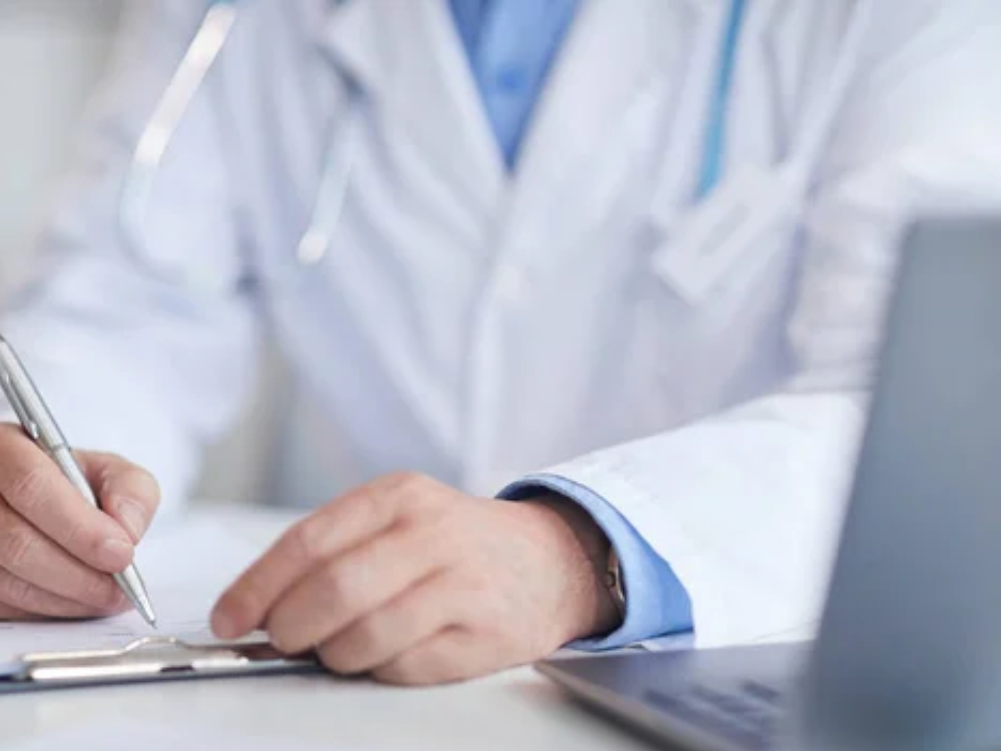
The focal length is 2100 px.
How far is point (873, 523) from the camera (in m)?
0.608
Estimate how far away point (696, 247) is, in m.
1.129
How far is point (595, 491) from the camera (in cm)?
82.5
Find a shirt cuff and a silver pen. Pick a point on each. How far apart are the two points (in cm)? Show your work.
Shirt cuff: at (634, 563), depth ≈ 81.1 cm
Silver pen: at (52, 443), depth ≈ 86.6 cm
Difference in the image plane ≈ 23.7 cm
Depth difference = 86.6 − 81.1 = 5.5 cm
Straight-line distance = √(difference in the image plane² + depth difference²) = √(23.7² + 5.5²) = 24.3 cm
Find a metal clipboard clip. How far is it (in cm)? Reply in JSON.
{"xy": [161, 662], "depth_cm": 76.2}
